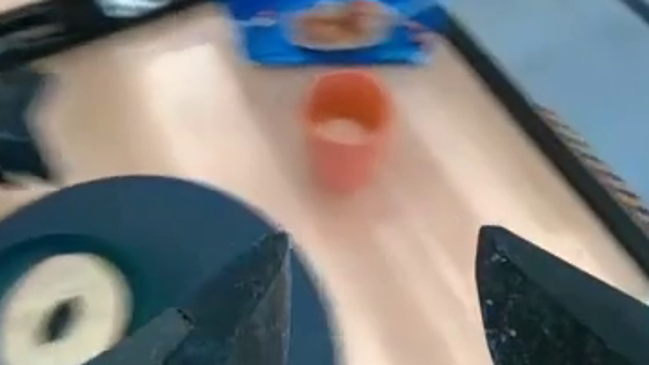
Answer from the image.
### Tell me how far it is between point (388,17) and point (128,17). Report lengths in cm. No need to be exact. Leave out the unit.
30

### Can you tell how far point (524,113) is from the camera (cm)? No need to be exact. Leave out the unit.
61

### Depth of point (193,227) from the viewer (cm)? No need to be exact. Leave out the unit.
55

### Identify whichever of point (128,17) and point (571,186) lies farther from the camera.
point (128,17)

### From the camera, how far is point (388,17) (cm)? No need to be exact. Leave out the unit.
60

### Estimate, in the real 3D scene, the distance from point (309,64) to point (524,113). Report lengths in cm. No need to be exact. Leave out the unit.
23

